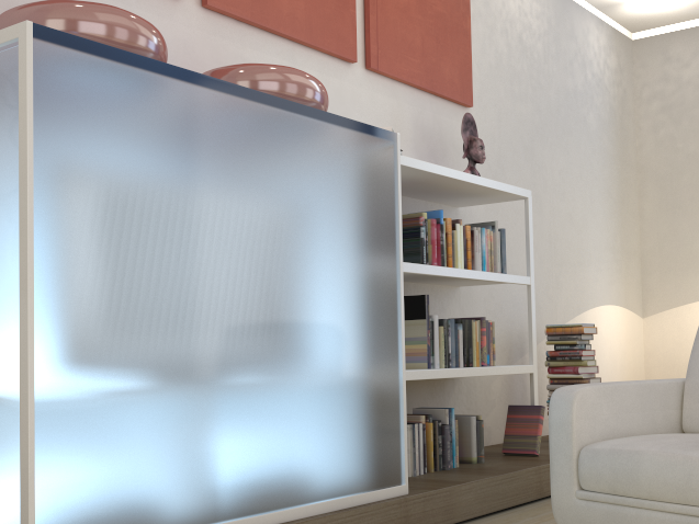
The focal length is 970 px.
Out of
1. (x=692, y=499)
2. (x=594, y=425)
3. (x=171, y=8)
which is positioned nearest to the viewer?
(x=692, y=499)

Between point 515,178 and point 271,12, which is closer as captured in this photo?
point 271,12

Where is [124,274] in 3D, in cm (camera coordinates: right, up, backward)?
(-61, -4, -267)

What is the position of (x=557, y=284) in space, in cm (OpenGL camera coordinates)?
(139, -15, -645)

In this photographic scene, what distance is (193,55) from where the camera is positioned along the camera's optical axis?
391 cm

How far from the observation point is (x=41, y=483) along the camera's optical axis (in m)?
2.41

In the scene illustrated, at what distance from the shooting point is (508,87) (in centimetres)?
607

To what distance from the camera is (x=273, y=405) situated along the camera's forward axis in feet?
10.2

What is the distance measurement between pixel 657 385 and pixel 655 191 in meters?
4.33

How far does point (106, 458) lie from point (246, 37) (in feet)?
7.15

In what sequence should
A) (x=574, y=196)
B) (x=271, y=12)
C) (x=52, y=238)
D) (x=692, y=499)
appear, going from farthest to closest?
(x=574, y=196)
(x=271, y=12)
(x=692, y=499)
(x=52, y=238)

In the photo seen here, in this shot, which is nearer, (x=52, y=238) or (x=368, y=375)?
(x=52, y=238)

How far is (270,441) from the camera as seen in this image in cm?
309

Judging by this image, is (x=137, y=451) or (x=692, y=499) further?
(x=692, y=499)

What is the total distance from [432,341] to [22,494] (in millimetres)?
2375

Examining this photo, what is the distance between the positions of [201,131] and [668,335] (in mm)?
5507

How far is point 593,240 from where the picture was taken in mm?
6963

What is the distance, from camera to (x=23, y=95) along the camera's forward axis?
2.48 m

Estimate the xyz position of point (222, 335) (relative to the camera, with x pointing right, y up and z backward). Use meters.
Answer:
(-0.39, -0.23, -2.95)

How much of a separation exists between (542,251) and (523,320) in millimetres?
537

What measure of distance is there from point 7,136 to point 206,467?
109 cm

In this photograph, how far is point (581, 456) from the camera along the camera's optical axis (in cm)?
335

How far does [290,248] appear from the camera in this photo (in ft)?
10.6
